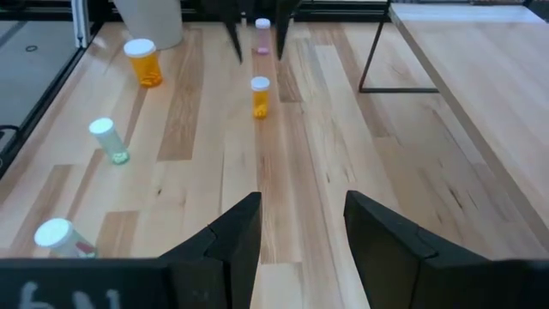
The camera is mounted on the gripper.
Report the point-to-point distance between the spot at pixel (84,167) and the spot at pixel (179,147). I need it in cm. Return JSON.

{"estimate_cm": 12}

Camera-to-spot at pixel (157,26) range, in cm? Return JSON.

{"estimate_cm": 51}

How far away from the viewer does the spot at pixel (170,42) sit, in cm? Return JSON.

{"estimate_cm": 55}

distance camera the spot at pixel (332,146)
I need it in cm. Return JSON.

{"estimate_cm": 41}

